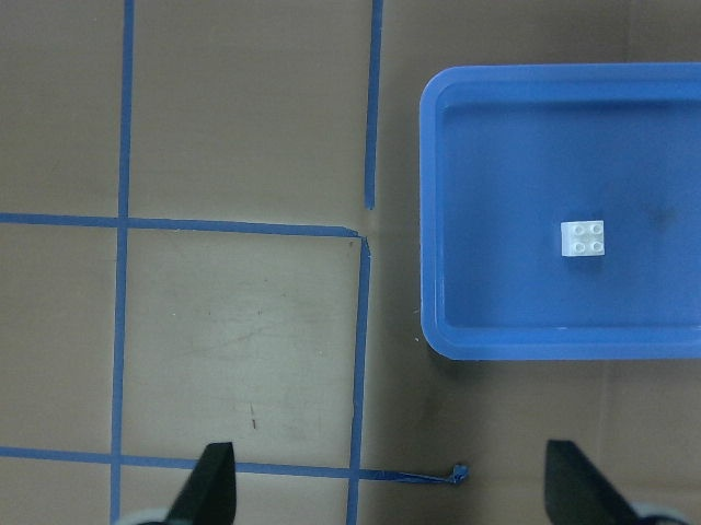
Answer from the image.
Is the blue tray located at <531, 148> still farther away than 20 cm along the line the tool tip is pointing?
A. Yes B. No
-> A
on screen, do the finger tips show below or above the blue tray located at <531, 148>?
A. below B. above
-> A
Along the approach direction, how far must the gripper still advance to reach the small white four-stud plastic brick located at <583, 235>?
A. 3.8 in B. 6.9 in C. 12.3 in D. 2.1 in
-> C
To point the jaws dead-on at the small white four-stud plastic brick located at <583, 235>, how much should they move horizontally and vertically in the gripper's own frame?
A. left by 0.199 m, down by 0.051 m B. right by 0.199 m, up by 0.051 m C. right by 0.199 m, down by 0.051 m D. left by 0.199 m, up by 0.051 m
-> B
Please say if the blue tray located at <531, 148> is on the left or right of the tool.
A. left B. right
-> B
